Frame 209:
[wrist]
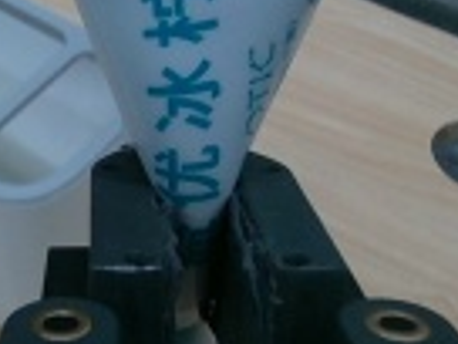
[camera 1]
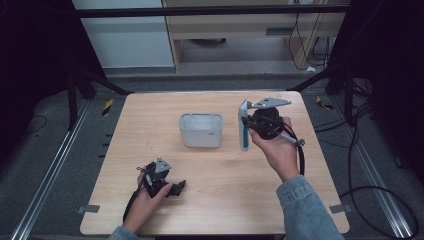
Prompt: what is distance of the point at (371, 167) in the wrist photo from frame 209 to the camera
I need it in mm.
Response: 394

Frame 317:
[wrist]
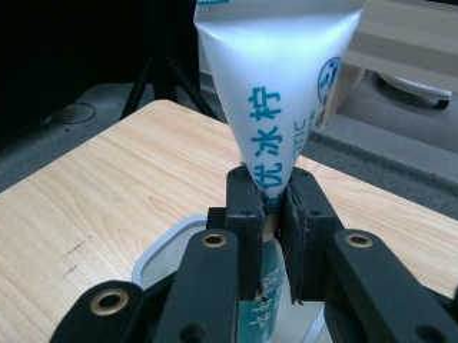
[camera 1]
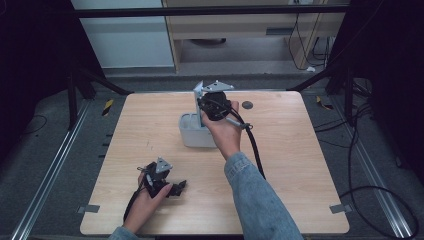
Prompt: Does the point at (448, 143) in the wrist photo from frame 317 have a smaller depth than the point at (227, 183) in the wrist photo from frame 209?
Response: no

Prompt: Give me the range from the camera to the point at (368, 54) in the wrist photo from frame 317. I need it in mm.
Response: 1216

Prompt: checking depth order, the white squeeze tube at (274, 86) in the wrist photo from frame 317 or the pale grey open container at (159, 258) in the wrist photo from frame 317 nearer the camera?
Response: white squeeze tube

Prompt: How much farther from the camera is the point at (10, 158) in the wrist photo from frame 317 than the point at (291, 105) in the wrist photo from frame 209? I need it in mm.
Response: 961

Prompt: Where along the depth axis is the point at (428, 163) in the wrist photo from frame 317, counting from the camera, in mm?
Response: 1288

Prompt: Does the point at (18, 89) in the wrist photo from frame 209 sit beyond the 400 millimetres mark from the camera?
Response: no

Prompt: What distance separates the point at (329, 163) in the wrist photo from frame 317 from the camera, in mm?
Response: 1322

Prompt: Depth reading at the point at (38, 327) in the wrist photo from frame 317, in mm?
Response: 285

